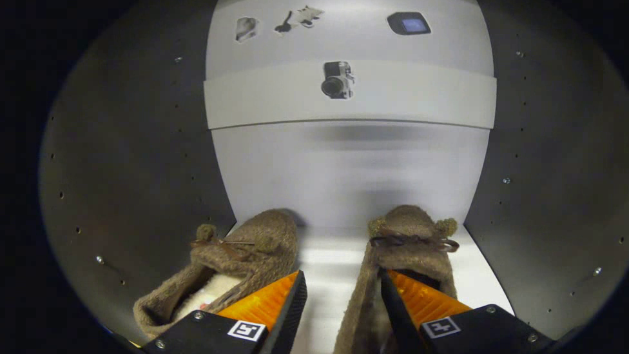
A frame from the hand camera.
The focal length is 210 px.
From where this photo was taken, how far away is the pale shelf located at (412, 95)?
16.5 centimeters

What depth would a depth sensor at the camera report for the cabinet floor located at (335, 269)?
19.5 centimeters

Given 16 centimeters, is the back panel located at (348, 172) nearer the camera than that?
no

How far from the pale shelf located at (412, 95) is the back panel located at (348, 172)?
11.0 centimeters

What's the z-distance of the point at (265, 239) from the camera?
15.5 centimeters

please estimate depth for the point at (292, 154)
21.6 centimeters

